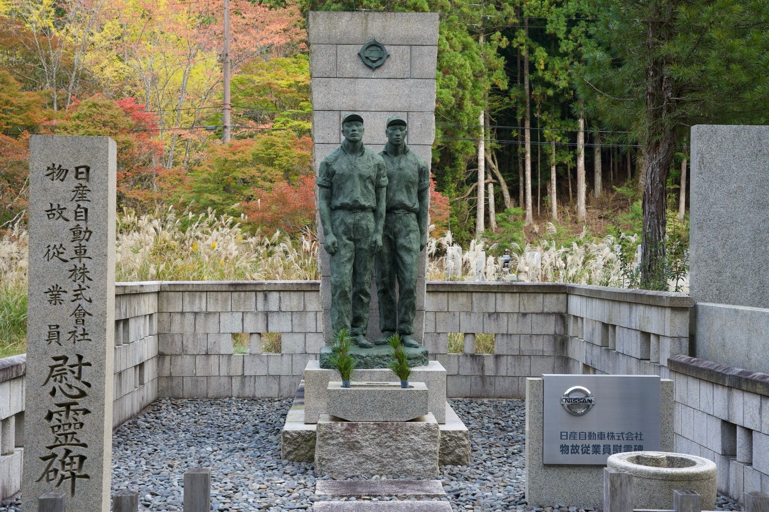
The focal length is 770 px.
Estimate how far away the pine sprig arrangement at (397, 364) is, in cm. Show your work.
Opposite edges: (391, 336), (405, 388)
True size ≈ 37.6 cm
Size in pixels = √((405 - 391)² + (388 - 336)²) = 54 px
Distance = focal length × true size / size in pixels = 770 × 37.6 / 54 = 536.1 cm
